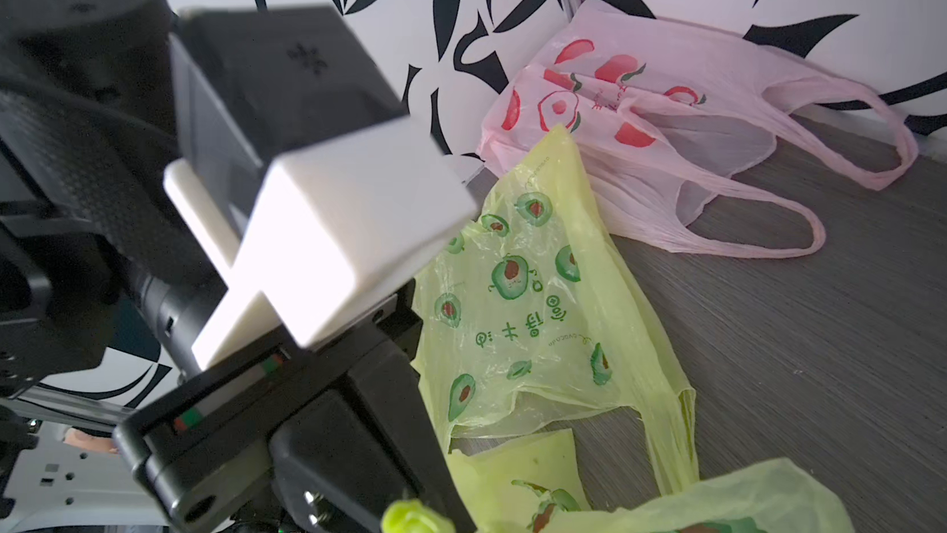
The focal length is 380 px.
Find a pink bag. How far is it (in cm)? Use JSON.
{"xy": [674, 100], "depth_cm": 46.6}
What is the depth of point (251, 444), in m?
0.099
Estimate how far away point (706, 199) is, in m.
0.425
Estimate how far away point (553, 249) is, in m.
0.488
